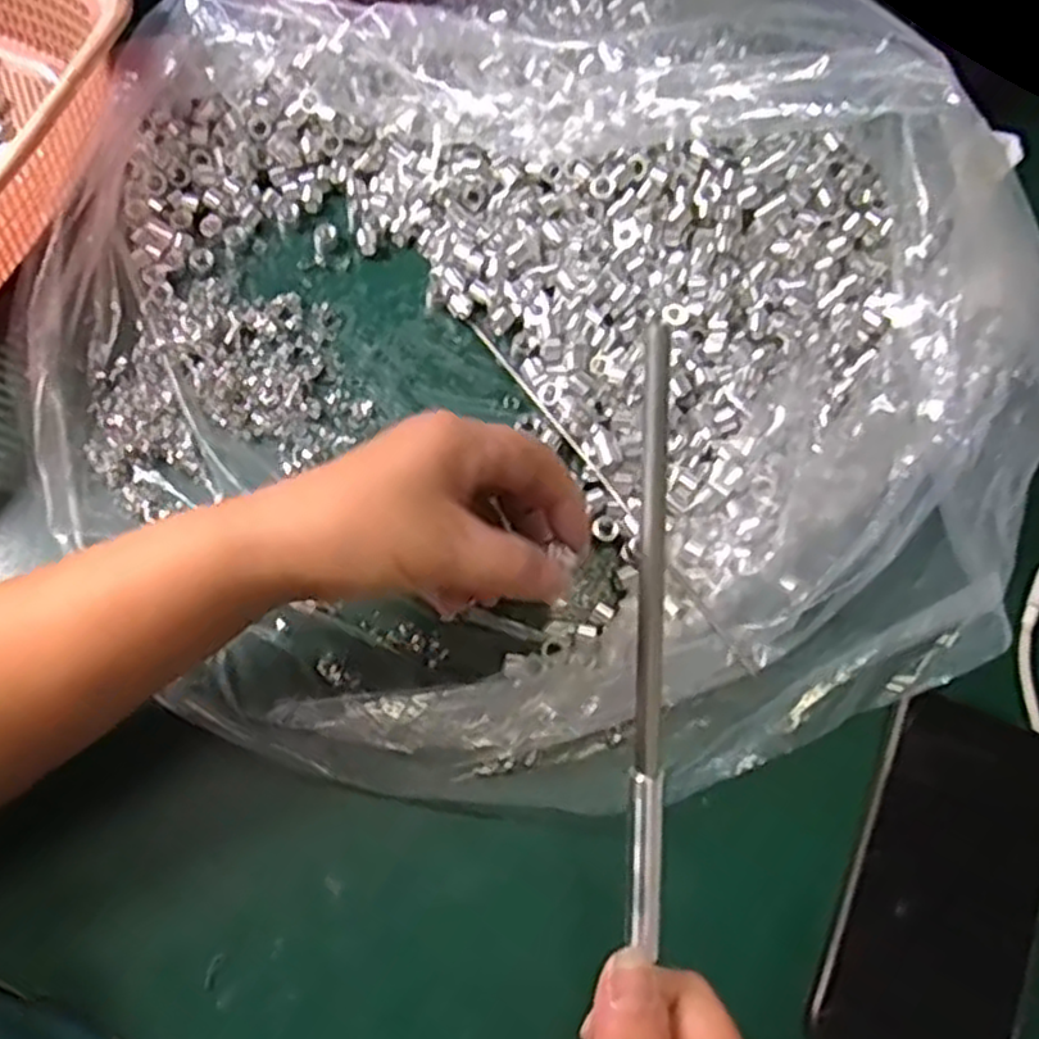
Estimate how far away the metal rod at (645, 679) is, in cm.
28.9
